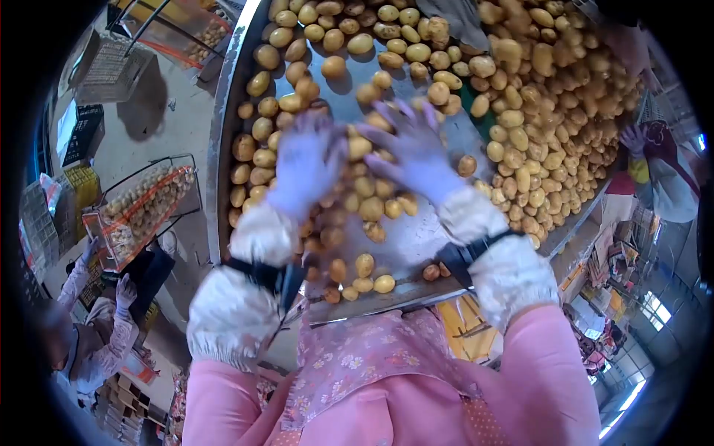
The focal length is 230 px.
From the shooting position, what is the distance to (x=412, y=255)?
0.520m

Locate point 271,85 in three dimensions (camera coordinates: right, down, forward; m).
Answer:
(-0.169, -0.264, 0.310)

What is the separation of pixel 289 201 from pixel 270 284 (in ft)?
0.368

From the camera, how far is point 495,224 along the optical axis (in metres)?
0.289

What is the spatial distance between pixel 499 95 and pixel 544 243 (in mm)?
448

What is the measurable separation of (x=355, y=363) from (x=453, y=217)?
0.764ft

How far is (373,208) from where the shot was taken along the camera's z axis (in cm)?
41.5

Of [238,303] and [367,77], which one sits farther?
[367,77]

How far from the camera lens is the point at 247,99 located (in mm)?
313

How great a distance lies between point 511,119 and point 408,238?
1.110 ft

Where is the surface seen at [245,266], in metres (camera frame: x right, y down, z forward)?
(-0.151, 0.038, 0.252)

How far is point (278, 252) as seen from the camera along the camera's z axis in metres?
0.275

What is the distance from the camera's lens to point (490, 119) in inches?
15.17

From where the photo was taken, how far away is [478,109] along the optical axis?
0.349 meters

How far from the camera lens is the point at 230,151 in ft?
1.056

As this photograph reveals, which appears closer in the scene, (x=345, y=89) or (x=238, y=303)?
(x=238, y=303)

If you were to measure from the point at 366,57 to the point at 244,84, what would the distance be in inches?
8.37

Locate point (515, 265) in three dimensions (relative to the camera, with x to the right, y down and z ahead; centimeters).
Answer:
(19.6, 3.9, 25.5)

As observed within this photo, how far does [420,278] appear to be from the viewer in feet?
1.840

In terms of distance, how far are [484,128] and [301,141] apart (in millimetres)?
370
